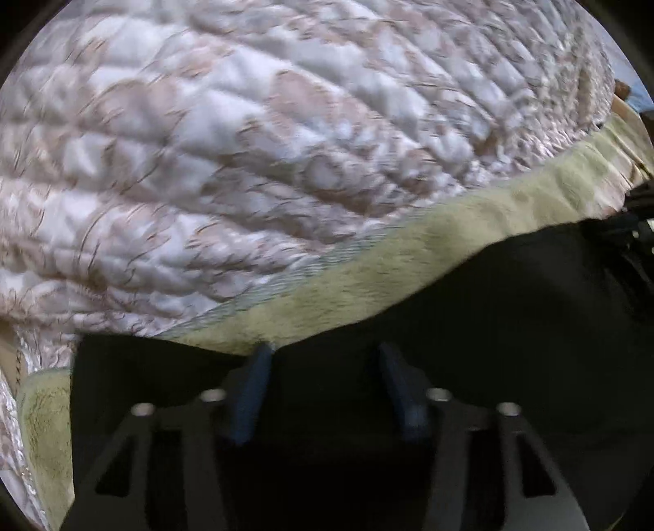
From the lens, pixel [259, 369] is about 97 millimeters away.
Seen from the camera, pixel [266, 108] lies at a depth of 101 millimeters.
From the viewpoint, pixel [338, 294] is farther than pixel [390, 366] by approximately 37 millimeters.
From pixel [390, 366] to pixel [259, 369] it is 52 millimeters.
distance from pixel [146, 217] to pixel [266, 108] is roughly 82 millimeters
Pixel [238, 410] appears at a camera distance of 74 millimeters.
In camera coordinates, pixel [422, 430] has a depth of 69 millimeters.
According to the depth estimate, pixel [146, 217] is 104 millimeters from the camera.
